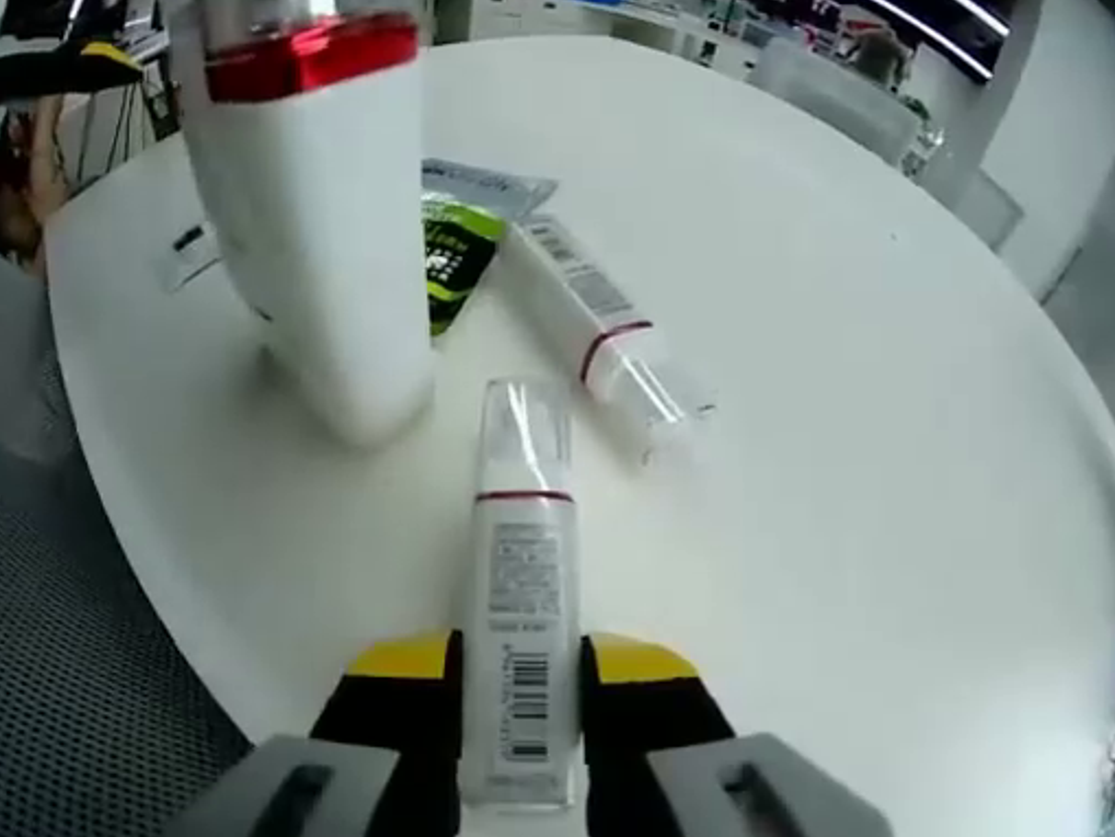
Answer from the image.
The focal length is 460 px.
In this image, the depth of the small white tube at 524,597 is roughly 102 mm.
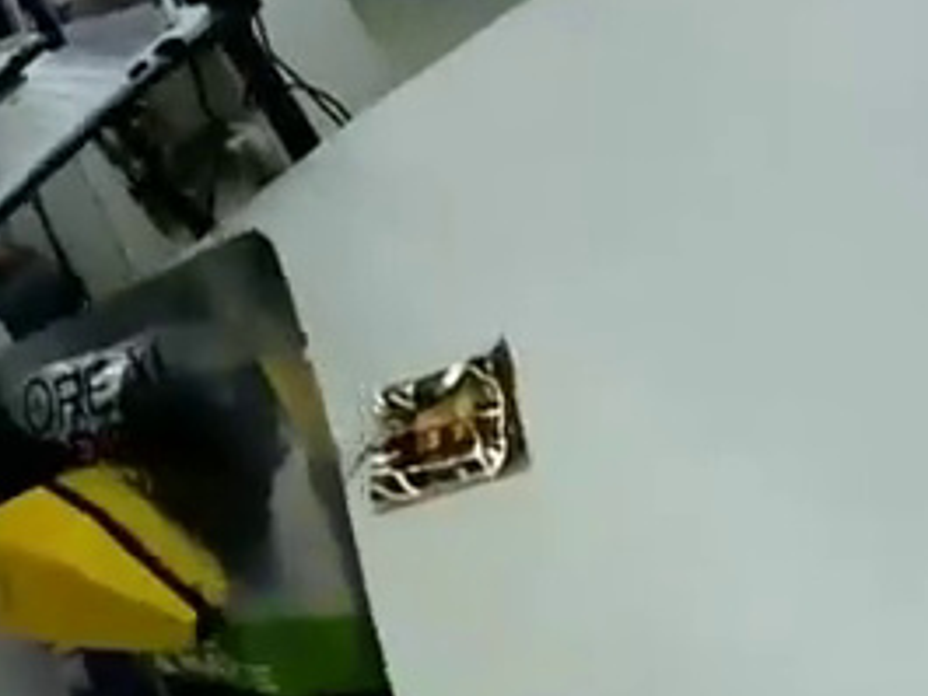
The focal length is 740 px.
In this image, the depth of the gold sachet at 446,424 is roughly 288 mm.
